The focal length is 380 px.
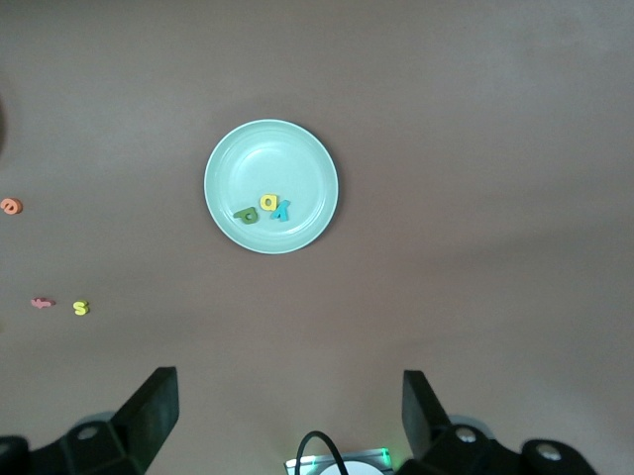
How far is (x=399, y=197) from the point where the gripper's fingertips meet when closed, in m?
0.456

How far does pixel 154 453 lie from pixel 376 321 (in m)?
0.534

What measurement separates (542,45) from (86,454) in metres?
0.647

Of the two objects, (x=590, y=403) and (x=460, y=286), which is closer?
(x=460, y=286)

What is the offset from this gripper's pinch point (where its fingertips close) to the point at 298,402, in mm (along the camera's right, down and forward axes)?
(-26, 232, 520)

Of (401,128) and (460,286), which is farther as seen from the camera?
(460,286)

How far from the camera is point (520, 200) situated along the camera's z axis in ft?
1.889

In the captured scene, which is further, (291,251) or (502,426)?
(502,426)

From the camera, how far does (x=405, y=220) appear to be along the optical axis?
590 millimetres

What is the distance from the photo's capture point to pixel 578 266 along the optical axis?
598mm

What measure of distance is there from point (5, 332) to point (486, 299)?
0.830 m

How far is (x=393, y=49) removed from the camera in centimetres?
53.1

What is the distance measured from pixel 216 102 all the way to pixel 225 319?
1.139 feet

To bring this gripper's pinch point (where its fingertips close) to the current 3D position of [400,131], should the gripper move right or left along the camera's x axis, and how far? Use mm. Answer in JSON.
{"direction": "right", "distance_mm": 129}

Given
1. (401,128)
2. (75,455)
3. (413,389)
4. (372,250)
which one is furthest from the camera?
(372,250)

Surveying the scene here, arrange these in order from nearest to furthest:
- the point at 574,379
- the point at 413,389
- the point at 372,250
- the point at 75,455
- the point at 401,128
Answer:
the point at 75,455
the point at 413,389
the point at 401,128
the point at 372,250
the point at 574,379

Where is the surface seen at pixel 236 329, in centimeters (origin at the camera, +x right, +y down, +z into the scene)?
(-14.1, 15.3, 65.1)

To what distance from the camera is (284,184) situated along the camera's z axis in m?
0.580

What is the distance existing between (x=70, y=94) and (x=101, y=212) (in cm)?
17.9

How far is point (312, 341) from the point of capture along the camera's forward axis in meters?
0.651

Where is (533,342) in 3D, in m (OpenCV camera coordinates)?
(0.357, 0.174, 0.635)

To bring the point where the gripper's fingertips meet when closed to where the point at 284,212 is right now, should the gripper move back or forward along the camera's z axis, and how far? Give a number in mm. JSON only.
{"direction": "forward", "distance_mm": 425}

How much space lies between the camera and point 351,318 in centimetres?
63.6

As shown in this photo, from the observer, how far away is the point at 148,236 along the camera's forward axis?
615 mm

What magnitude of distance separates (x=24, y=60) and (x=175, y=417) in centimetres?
64.3

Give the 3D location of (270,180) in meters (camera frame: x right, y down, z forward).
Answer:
(-0.073, -0.088, 0.580)

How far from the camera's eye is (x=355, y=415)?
2.248 feet
